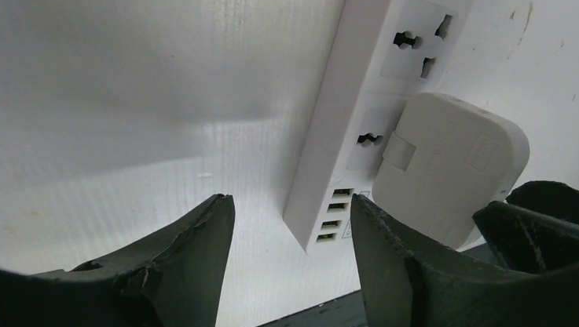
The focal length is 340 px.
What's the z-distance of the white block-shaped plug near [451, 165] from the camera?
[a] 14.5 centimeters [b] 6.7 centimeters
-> a
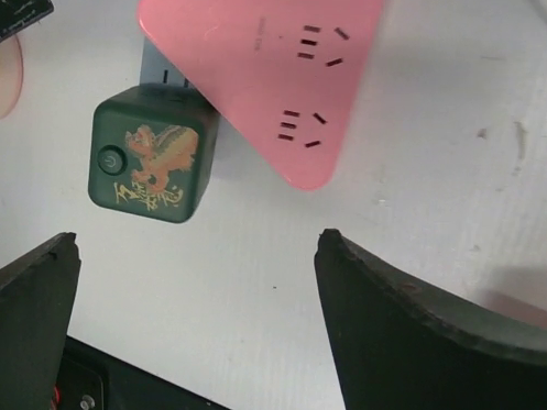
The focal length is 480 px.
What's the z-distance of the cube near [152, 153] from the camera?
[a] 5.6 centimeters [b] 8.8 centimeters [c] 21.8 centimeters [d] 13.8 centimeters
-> c
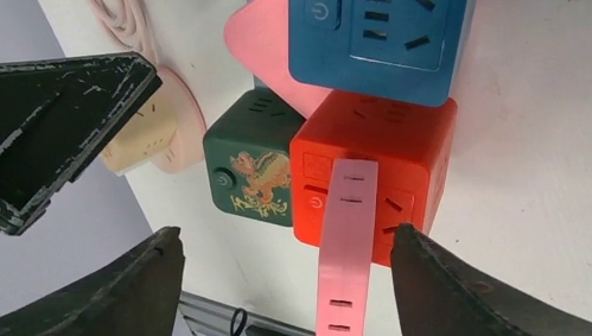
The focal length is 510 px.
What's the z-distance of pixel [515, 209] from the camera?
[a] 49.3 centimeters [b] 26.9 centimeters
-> b
